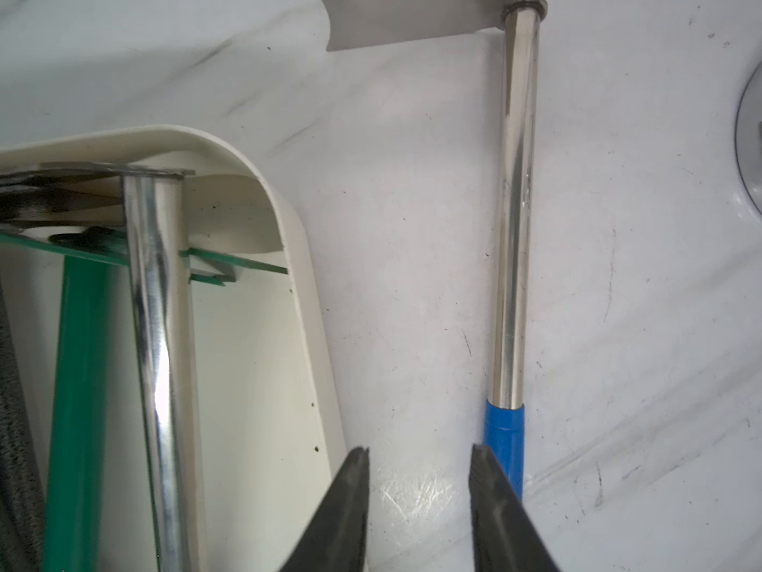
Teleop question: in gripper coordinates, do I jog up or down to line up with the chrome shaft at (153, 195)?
Go up.
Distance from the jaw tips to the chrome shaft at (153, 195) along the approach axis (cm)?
About 8.1 cm.
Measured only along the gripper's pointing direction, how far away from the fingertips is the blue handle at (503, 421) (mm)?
About 98 mm along the axis.
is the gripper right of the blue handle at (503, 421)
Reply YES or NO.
NO.
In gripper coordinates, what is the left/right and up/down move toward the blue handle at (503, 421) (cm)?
Go 5.0 cm to the right and 9.5 cm down.
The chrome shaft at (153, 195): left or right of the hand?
Left, judging by the image.
